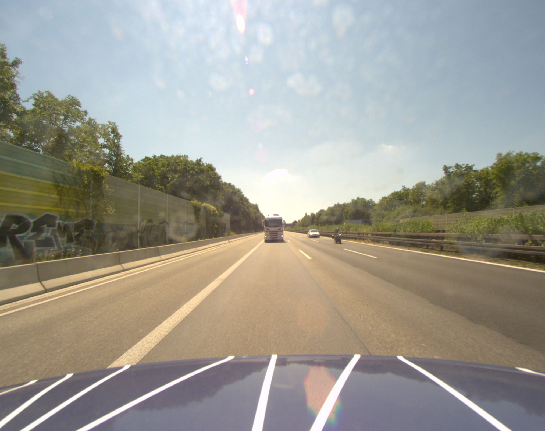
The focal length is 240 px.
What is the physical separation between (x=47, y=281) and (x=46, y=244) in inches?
128

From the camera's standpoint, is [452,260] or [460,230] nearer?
[452,260]

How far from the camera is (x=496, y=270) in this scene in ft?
29.1

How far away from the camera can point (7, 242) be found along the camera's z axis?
7.98 metres

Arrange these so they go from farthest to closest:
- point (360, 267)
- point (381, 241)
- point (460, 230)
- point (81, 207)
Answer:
point (381, 241) > point (460, 230) > point (81, 207) > point (360, 267)

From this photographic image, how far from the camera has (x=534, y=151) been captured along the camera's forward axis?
33503 mm

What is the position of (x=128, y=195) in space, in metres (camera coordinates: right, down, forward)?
(-8.48, -1.13, 14.64)

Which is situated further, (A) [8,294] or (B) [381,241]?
(B) [381,241]

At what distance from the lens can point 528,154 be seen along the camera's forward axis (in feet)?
111

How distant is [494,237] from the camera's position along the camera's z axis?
35.4ft

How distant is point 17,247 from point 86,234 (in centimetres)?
289

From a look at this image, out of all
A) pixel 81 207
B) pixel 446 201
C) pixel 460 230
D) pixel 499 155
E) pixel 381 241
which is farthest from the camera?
pixel 446 201

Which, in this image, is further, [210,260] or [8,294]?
[210,260]

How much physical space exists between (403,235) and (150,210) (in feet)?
61.0

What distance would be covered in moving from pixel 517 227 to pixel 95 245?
61.5ft

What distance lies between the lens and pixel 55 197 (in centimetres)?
984

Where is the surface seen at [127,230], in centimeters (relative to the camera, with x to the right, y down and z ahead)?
(-847, 89, 1435)

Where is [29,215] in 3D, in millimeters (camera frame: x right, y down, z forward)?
(-8594, 38, 8756)

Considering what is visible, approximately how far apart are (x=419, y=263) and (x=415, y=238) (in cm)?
888

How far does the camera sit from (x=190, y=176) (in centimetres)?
3470

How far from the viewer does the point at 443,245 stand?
45.4ft

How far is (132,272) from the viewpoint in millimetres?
10593

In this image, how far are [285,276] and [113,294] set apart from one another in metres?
5.38
